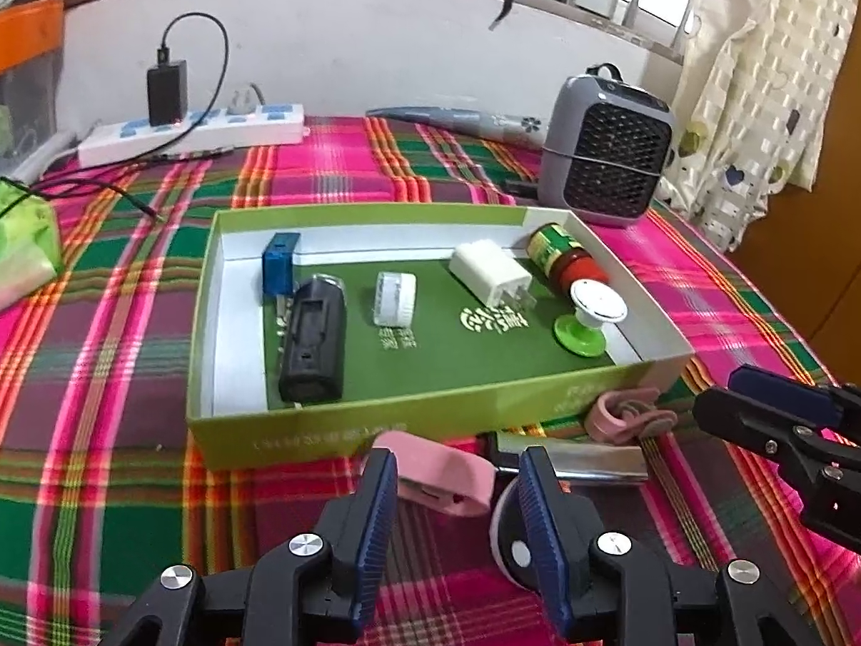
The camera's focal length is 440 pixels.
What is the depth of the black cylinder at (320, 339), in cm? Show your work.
Real size ≈ 2.7 cm
Edges: (284, 338), (345, 341)
Apparent size = √((345 − 284)² + (341 − 338)²) = 61 px
Depth = focal length × real size ÷ apparent size = 440 × 2.7 ÷ 61 = 19.5 cm
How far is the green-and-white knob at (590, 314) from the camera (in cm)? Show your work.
Real size ≈ 4.3 cm
Edges: (568, 349), (609, 286)
Apparent size = √((609 − 568)² + (349 − 286)²) = 75 px
Depth = focal length × real size ÷ apparent size = 440 × 4.3 ÷ 75 = 25.2 cm
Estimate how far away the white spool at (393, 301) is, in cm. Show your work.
Real size ≈ 2.8 cm
Edges: (391, 328), (397, 273)
Apparent size = √((397 − 391)² + (328 − 273)²) = 55 px
Depth = focal length × real size ÷ apparent size = 440 × 2.8 ÷ 55 = 22.4 cm
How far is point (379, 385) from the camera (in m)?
0.198
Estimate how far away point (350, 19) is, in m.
0.487
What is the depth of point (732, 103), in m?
0.546
